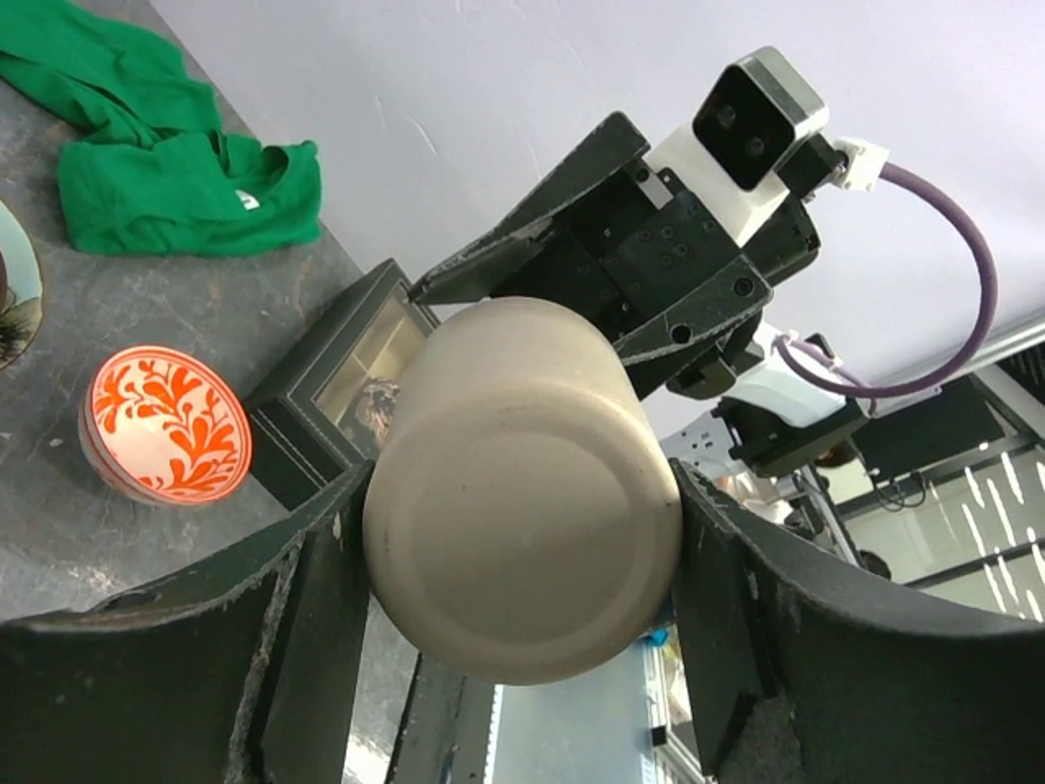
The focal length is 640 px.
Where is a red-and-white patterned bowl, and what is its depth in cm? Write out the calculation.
Location: (165, 432)
Edge pixels: (82, 425), (247, 425)
Apparent size = 247 - 82 = 165 px
Actual size ≈ 11.2 cm
Distance = focal length × actual size / apparent size = 640 × 11.2 / 165 = 43.4 cm
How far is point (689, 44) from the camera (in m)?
0.75
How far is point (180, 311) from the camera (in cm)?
54.8
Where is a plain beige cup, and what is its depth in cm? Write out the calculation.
Location: (524, 513)
Edge pixels: (382, 450), (679, 540)
Apparent size = √((679 - 382)² + (540 - 450)²) = 310 px
Actual size ≈ 5.8 cm
Distance = focal length × actual size / apparent size = 640 × 5.8 / 310 = 12.0 cm
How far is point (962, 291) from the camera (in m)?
0.85
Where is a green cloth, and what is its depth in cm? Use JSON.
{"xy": [154, 180], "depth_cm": 53.2}
